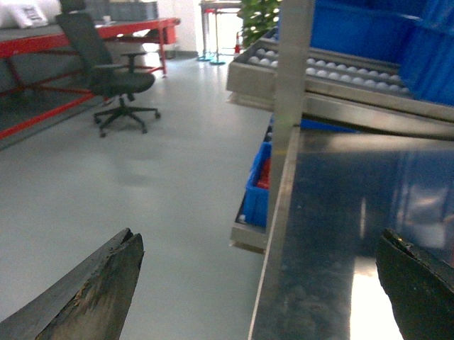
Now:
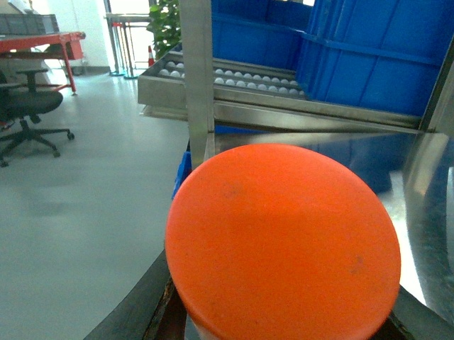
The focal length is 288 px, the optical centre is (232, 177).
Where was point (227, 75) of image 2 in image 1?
[319, 65]
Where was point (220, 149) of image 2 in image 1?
[304, 144]
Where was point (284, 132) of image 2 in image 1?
[380, 134]
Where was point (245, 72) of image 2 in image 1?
[339, 63]
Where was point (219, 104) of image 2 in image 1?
[309, 97]
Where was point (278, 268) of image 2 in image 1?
out of view
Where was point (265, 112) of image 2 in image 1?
[360, 110]
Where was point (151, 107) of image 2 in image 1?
[237, 94]
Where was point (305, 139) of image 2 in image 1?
[404, 144]
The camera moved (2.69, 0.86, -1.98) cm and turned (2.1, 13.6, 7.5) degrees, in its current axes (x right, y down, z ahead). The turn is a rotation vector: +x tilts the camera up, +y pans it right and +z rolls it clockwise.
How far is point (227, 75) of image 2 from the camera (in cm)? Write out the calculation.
Same point in image 1: (319, 65)
Lens distortion: small
Without the rotation = (319, 65) rotated by (-2.1, -13.6, -7.5) degrees = (234, 75)
Disparity in x = 234 − 227 = 7 px, too small to triangulate
Depth ≈ 104.0 cm
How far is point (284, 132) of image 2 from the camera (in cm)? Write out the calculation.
Same point in image 1: (380, 134)
Lens distortion: small
Without the rotation = (380, 134) rotated by (-2.1, -13.6, -7.5) degrees = (296, 135)
Disparity in x = 296 − 284 = 12 px
Pixels from centre = 296 − 232 = 64 px
Depth = (focal length × move right − pixels from centre × move ahead) ÷ disparity = (288 × 2.69 − 64 × (-1.98)) ÷ 12 = (774.72 − (-126.72)) ÷ 12 = 901.44 ÷ 12 = 75.1 cm
